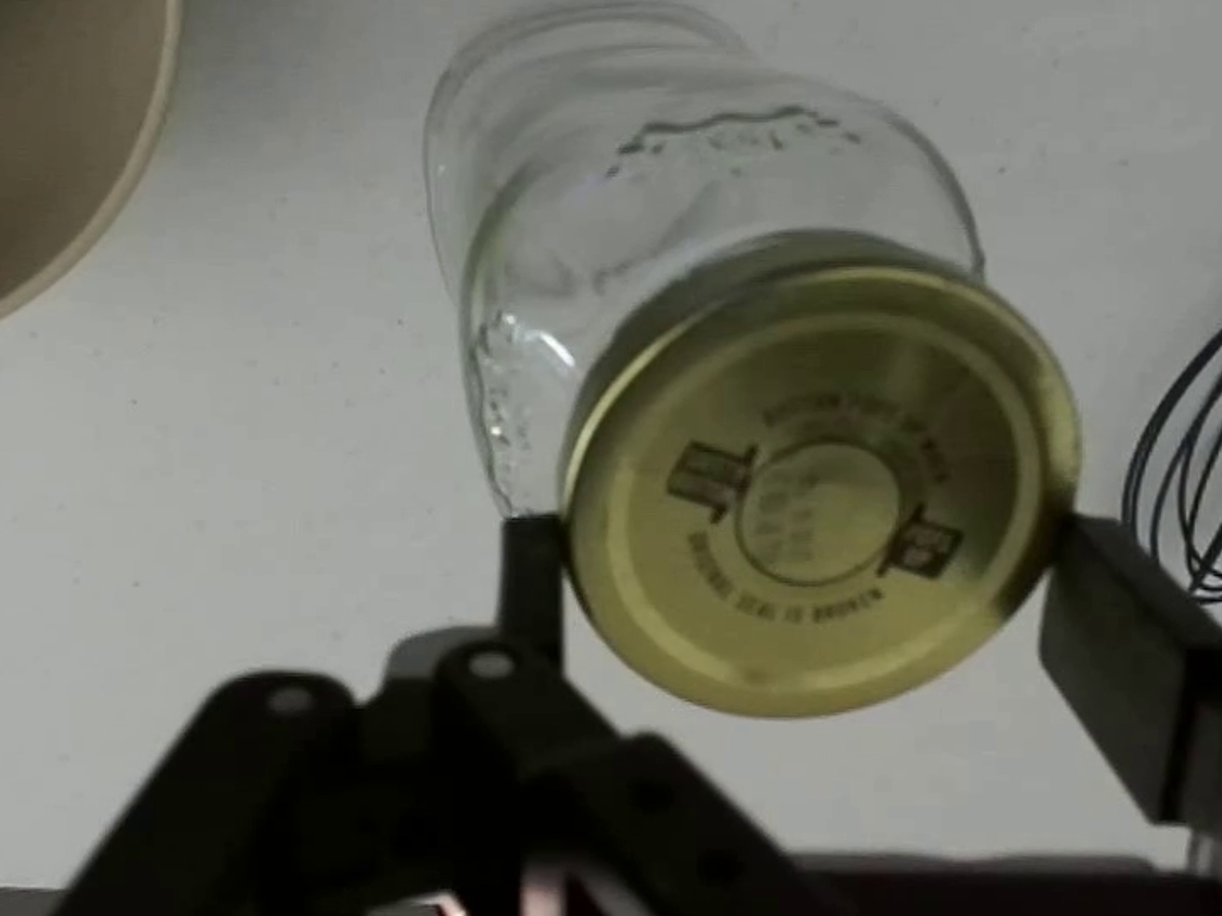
Does the gold-yellow round lid at <826, 424> fit in 41 mm of space side to side?
nope

Estimate the distance between the camera and the gold-yellow round lid at <826, 424>.
156 mm

